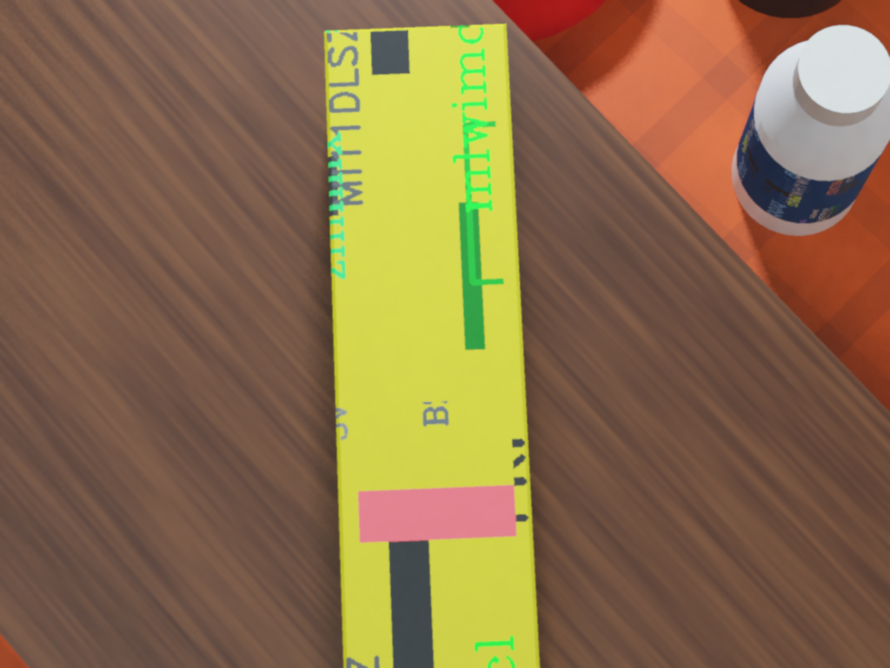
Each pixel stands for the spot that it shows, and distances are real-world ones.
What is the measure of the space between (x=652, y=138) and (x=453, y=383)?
33.8 centimetres

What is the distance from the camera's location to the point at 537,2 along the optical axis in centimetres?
82.1

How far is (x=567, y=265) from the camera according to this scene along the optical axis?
0.575 meters

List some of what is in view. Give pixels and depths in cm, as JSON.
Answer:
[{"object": "bottle", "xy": [814, 131], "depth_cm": 75.5}]

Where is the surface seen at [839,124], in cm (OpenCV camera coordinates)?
(12.8, -6.8, 74.8)

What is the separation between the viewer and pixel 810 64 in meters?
0.741

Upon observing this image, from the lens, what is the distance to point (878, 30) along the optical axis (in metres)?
0.858

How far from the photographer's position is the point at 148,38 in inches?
23.25

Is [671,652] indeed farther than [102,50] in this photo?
No

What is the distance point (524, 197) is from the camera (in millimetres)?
580

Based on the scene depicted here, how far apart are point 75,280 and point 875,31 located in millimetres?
393

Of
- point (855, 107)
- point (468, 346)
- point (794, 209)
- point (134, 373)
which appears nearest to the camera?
point (468, 346)

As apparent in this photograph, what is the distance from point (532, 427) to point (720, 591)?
0.199 ft

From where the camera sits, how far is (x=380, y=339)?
1.740 feet

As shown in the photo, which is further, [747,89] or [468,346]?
[747,89]

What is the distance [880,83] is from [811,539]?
22.9 centimetres

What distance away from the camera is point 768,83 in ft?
2.524

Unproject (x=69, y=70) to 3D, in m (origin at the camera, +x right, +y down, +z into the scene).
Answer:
(-0.096, -0.067, 0.588)
